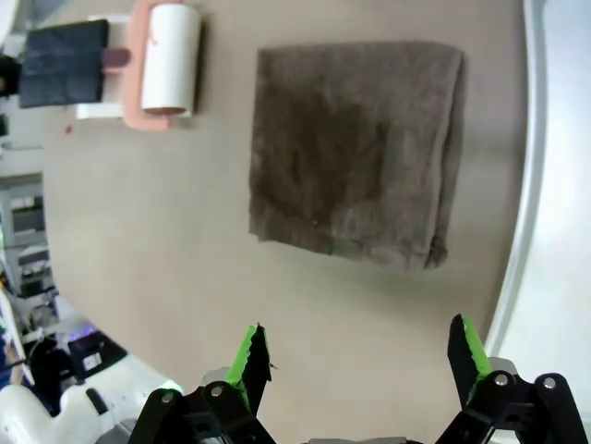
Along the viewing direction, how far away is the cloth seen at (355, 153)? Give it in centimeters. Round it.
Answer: About 22 centimeters.
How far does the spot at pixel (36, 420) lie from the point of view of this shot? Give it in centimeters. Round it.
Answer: About 39 centimeters.
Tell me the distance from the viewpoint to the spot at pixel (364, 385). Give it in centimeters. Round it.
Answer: About 27 centimeters.
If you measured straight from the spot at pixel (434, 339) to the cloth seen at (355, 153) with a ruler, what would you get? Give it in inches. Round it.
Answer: About 6 inches.
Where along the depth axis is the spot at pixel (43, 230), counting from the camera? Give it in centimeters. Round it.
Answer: About 163 centimeters.
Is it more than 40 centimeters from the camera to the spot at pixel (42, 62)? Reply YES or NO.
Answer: NO.
